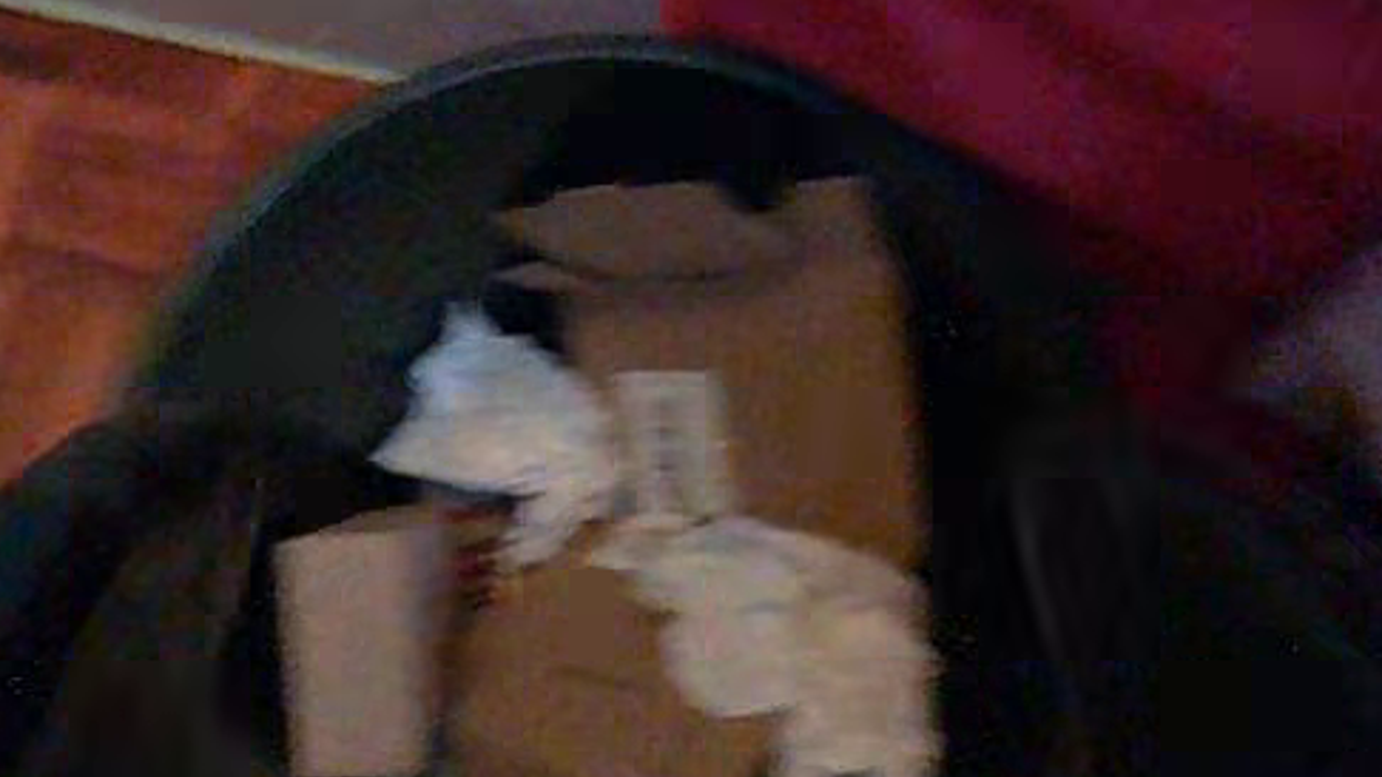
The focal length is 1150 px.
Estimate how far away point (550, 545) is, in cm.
44.7
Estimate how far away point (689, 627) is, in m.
0.372
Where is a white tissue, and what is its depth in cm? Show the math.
Location: (504, 419)
Edges: (412, 369), (602, 514)
Span in the image = √((602 − 412)² + (514 − 369)²) = 239 px
True span ≈ 9.4 cm
Distance = focal length × true span ÷ span in the image = 1150 × 9.4 ÷ 239 = 45.2 cm
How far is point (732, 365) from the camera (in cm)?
41.7
